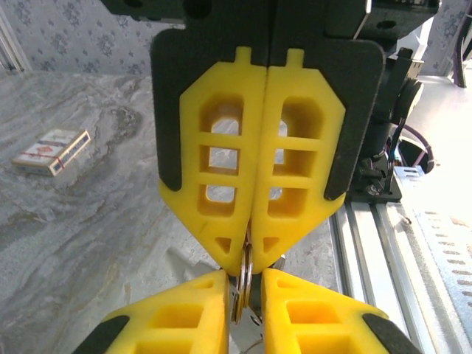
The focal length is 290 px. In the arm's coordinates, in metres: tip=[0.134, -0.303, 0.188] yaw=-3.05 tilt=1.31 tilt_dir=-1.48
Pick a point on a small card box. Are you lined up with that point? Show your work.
Small card box: pixel (50, 151)
Where the gripper would land if lowered vertically: (243, 286)
Offset right in the picture: about -0.267 m
Offset up in the picture: about 0.273 m
Picture right, in the arm's axes = (cos(yaw), sin(yaw)) = (cos(-3.05), sin(-3.05)) = (-0.996, -0.091)
Picture up, in the arm's axes = (-sin(yaw), cos(yaw)) = (0.091, -0.996)
Move = offset right * picture right + offset up * picture up = -0.267 * (-0.996, -0.091) + 0.273 * (0.091, -0.996) = (0.291, -0.248) m
Goal = tip + move = (0.134, -0.303) + (0.291, -0.248) = (0.425, -0.551) m
Length of the move = sqrt(0.291^2 + (-0.248)^2) = 0.382 m
Lined up (within 0.02 m)? 0.382 >= 0.02, so no
